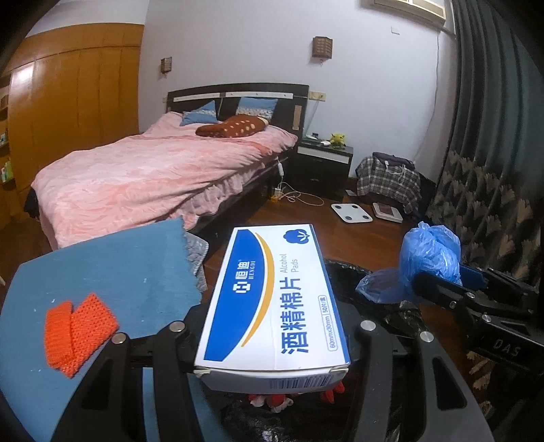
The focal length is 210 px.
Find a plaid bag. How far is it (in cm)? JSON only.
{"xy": [399, 183], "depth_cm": 159.2}
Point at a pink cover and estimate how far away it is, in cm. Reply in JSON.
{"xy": [165, 172], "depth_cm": 75.9}
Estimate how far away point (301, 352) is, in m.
0.07
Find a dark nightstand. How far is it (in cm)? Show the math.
Pixel: (318, 171)
Opposite edges: (290, 160), (348, 175)
Apparent span = √((348 - 290)² + (175 - 160)²) = 60 px
True span ≈ 51.9 cm
Distance from the camera = focal length · true span / apparent span = 210 · 51.9 / 60 = 181.7 cm
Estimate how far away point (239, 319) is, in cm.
8.0
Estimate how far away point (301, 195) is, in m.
1.84
